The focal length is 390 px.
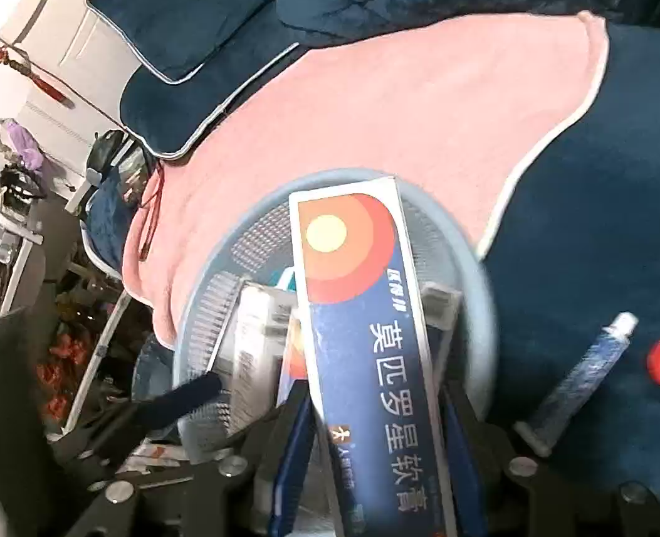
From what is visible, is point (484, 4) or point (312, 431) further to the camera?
point (484, 4)

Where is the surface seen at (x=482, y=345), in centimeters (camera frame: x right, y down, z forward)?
(6.2, 3.1, 14.4)

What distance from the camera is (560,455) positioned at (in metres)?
0.154

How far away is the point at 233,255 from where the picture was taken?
265 millimetres

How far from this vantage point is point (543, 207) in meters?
0.220

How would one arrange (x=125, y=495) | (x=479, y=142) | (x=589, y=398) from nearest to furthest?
(x=125, y=495), (x=589, y=398), (x=479, y=142)

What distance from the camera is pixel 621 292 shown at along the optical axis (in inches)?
6.67

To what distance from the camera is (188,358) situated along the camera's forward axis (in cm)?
24.1

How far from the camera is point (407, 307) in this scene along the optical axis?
0.372ft

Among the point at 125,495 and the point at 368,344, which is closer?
the point at 125,495

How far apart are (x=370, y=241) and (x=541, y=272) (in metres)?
0.140

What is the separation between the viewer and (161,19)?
0.469 meters

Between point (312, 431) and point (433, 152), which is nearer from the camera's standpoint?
point (312, 431)

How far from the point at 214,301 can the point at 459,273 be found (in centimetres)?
16.8

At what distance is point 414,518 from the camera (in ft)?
0.300

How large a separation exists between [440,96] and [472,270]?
230mm

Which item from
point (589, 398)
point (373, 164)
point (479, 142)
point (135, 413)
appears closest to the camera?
point (135, 413)

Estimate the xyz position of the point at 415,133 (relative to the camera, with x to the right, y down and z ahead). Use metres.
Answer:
(0.072, -0.119, 0.313)

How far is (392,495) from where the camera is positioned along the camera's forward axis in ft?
0.311

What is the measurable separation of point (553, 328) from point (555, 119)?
16.8 cm

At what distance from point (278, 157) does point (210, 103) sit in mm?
212

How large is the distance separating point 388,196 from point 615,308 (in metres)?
0.151

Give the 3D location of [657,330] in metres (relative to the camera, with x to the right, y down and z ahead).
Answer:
(0.176, 0.029, 0.148)
